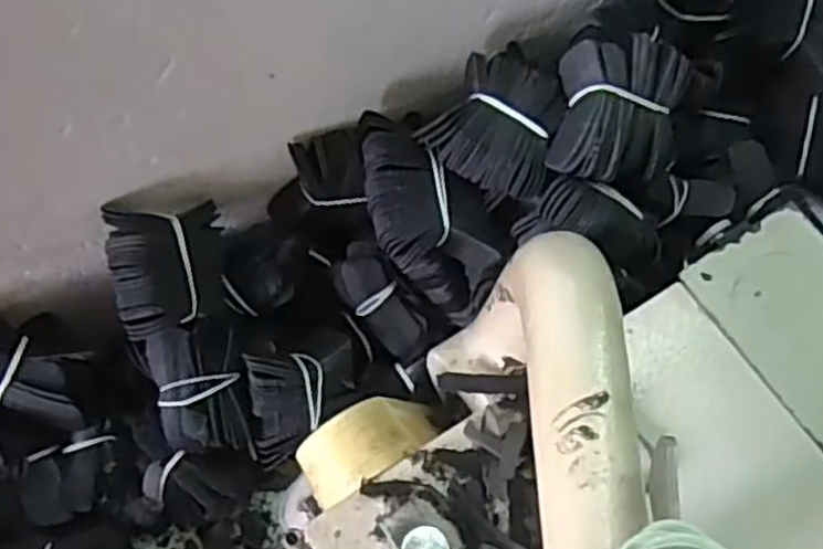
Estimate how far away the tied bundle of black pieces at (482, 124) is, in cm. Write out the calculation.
Endpoints: (545, 72), (464, 178)
Real size ≈ 8.0 cm
Size in pixels = √((545 - 464)² + (178 - 72)²) = 133 px
Focal length ≈ 810 px
Distance = focal length × real size / size in pixels = 810 × 8.0 / 133 = 48.7 cm
